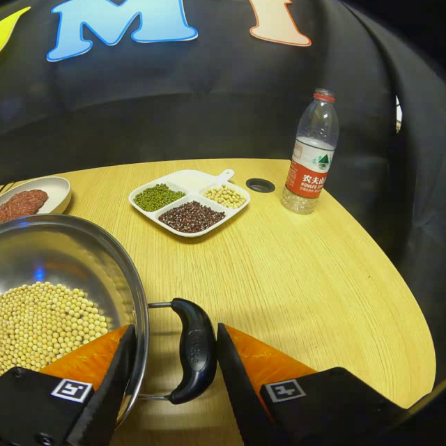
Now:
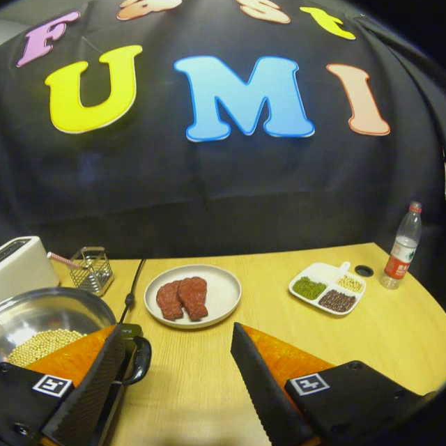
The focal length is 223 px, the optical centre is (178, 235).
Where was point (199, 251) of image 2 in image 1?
[64, 170]
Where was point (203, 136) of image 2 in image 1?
[64, 55]
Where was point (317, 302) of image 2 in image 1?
[158, 215]
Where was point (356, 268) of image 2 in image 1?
[249, 181]
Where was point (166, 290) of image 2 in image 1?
[3, 207]
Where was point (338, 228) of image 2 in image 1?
[233, 139]
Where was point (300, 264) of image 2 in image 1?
[169, 175]
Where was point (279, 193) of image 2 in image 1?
[147, 97]
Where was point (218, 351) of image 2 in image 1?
hidden
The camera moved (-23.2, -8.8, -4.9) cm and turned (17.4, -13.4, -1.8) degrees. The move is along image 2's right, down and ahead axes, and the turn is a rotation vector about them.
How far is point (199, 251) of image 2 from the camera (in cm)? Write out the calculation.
Match in image 1: (64, 170)
Lens distortion: too large to triangulate
Estimated depth ≈ 66.4 cm
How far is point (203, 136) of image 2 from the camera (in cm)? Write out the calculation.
Match in image 1: (64, 55)
Lens distortion: too large to triangulate
Estimated depth ≈ 52.8 cm
